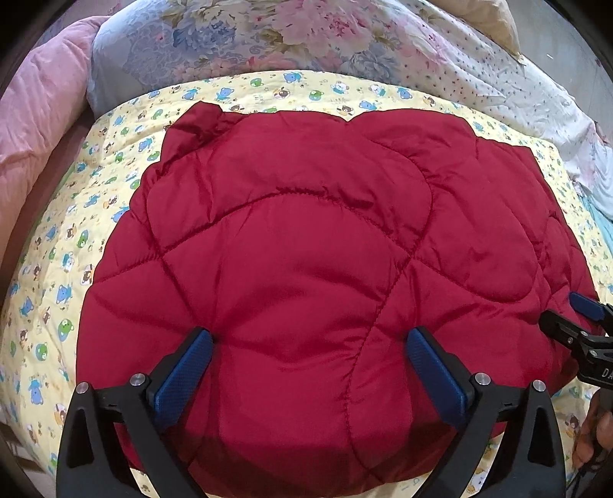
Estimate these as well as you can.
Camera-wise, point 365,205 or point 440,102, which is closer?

point 365,205

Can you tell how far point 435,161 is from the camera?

about 17.0 centimeters

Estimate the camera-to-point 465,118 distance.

about 45.5 centimeters

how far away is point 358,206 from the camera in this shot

about 13.6 centimeters

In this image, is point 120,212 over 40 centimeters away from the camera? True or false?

false

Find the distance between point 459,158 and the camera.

about 17.3 centimeters

